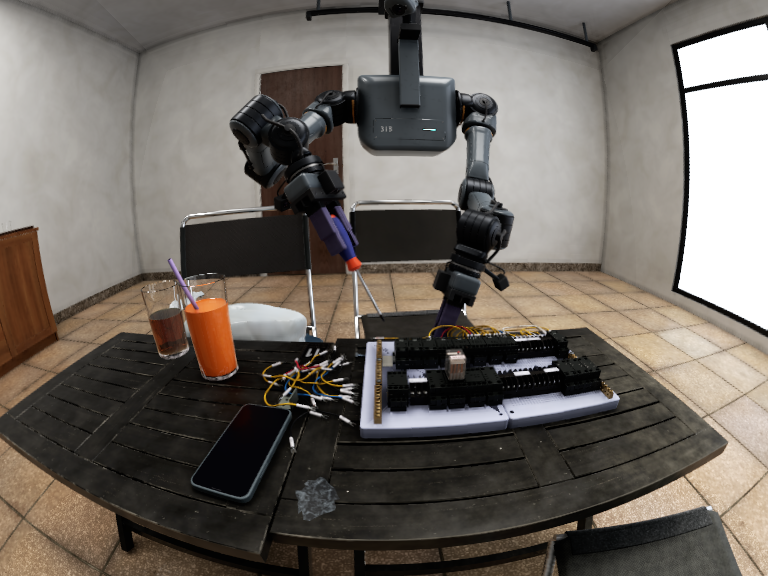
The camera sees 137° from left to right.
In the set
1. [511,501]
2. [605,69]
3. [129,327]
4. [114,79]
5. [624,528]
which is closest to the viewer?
[511,501]

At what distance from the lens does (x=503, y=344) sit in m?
0.491

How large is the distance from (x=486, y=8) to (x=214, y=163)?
308.0 cm

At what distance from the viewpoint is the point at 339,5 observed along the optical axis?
7.311 feet

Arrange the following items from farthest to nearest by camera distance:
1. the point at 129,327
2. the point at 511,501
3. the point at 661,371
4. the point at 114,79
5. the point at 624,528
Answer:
1. the point at 114,79
2. the point at 129,327
3. the point at 661,371
4. the point at 624,528
5. the point at 511,501

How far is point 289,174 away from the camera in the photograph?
0.480 m

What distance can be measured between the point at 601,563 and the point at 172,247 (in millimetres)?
3727

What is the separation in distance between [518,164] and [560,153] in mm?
520

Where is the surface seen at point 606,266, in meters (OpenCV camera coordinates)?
(2.453, -0.237, 2.953)

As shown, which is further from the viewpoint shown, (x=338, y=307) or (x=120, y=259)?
(x=120, y=259)

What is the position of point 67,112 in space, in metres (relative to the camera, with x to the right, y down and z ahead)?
(-2.742, -1.520, 1.495)

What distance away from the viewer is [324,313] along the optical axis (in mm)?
2018

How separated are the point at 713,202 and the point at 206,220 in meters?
4.497

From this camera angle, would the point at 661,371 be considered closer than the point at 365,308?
Yes

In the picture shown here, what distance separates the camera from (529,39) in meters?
2.353

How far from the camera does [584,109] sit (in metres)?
2.566

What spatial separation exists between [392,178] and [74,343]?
286.9cm

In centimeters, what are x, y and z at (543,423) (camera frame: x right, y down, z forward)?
(20.9, 17.8, 36.0)

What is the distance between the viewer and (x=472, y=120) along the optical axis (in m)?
0.888

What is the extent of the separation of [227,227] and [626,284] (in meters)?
3.324

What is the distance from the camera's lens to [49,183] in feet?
4.888

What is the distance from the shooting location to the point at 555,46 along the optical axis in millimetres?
2362

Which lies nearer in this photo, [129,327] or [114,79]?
[129,327]
